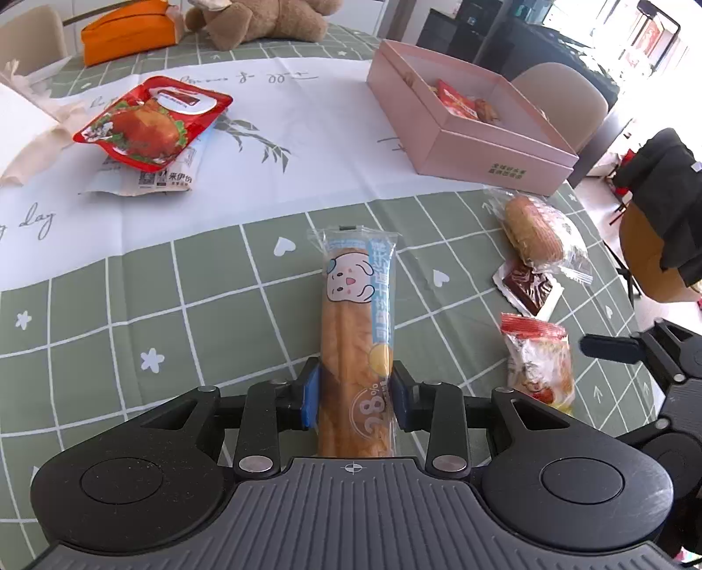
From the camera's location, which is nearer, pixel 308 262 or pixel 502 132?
pixel 308 262

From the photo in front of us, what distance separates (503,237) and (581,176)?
7.067 ft

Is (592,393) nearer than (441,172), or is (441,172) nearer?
(592,393)

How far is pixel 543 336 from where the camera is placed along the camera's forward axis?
0.620 ft

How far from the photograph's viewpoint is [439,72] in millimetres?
360

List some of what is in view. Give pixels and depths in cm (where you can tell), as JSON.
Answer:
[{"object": "red pouch picturing roast chicken", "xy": [148, 123], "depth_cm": 19.2}, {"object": "white packet", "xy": [166, 176], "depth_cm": 19.2}, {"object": "brown plush bear", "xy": [268, 19], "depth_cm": 34.3}, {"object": "orange pouch", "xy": [128, 30]}, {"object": "open pink box", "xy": [496, 145], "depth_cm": 25.6}, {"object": "bench", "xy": [218, 306], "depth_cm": 17.3}]

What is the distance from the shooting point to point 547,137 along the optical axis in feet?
1.055

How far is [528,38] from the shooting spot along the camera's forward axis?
4.602 feet

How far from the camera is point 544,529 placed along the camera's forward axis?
38mm

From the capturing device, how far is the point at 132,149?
18.3cm

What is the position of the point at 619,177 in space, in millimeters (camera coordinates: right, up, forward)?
(1381, 583, 1193)

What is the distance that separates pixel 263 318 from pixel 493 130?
241 mm

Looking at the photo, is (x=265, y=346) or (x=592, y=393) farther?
(x=592, y=393)

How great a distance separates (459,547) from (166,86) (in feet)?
1.120

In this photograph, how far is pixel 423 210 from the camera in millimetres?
255

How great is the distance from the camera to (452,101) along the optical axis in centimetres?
32.3

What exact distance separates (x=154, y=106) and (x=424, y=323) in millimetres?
264

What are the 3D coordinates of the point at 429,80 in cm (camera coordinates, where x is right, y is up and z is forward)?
(10.6, 28.4, 37.0)
